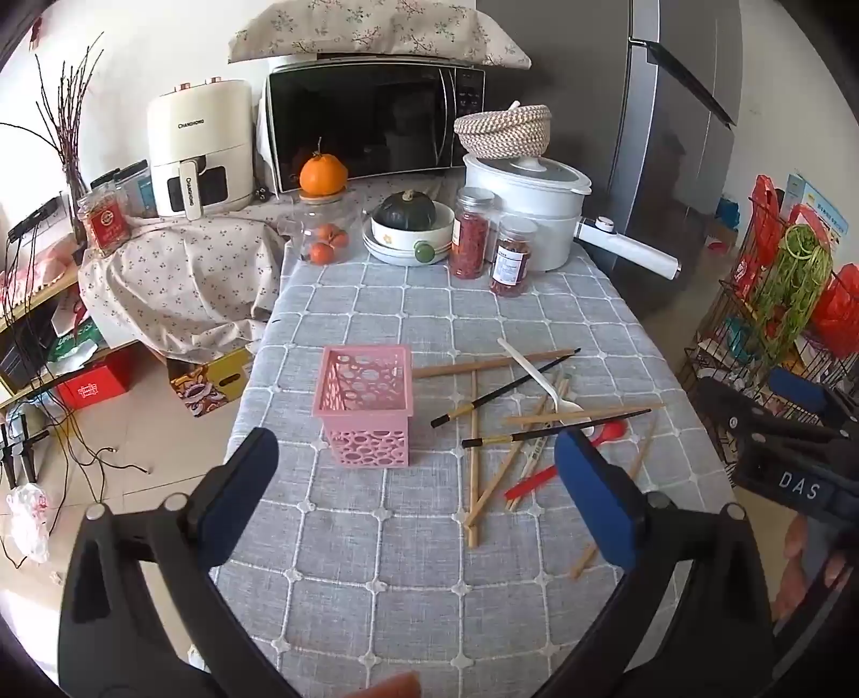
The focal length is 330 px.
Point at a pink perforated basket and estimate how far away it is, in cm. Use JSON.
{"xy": [356, 427], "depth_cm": 25.3}
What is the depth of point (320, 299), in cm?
49.6
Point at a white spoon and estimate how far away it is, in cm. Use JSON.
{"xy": [562, 406], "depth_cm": 34.9}
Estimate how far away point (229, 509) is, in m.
0.07
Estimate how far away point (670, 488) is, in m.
0.26
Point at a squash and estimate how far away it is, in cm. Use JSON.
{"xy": [409, 209], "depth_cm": 53.2}
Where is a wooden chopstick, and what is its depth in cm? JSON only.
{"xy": [645, 444], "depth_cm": 30.6}
